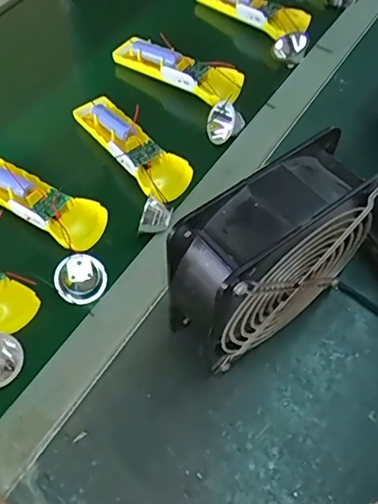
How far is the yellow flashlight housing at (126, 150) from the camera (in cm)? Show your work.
Edges: (89, 101), (182, 194)
Real size ≈ 13.3 cm
Size in pixels = √((182 - 89)² + (194 - 101)²) = 132 px
Focal length ≈ 510 px
Distance from the camera = focal length × real size / size in pixels = 510 × 13.3 / 132 = 51.4 cm
